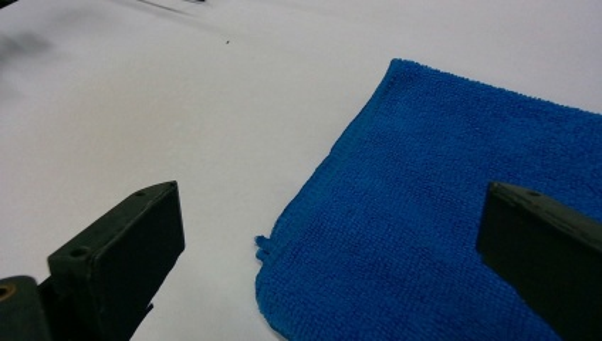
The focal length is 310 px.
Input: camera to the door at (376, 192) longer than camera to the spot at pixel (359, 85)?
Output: not visible
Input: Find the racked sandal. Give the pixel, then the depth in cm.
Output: not in frame
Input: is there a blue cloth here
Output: yes
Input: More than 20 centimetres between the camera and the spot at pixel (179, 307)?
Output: no
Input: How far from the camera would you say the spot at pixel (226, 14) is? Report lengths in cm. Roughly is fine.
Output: 31
